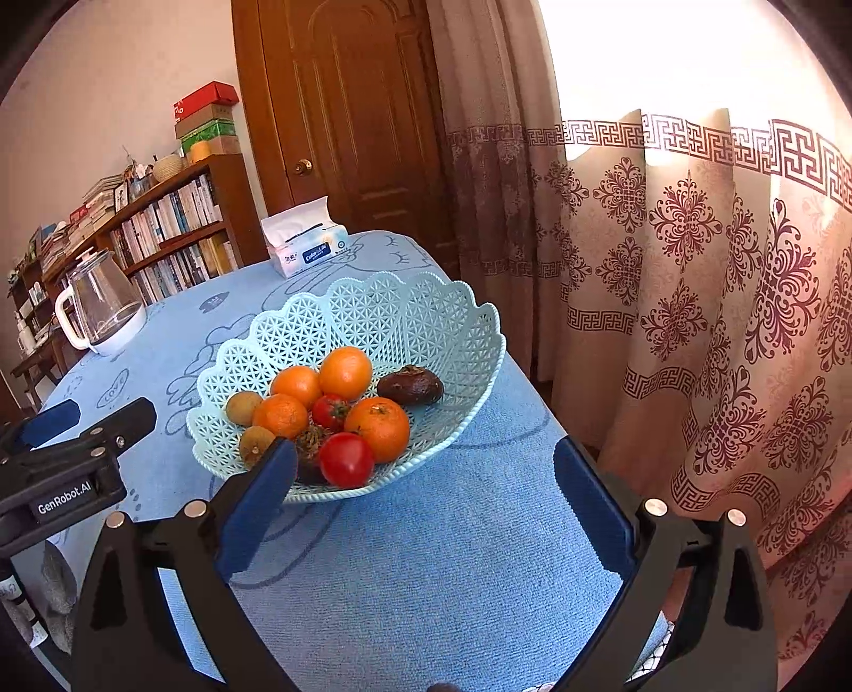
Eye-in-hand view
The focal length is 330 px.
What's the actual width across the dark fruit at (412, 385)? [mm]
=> Around 25 millimetres
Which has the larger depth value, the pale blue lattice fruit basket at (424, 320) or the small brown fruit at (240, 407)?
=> The pale blue lattice fruit basket
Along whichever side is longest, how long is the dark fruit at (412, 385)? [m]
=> Around 0.041 metres
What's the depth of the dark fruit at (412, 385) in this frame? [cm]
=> Around 19.4 centimetres
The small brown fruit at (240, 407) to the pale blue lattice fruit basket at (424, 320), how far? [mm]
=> Around 156 millimetres
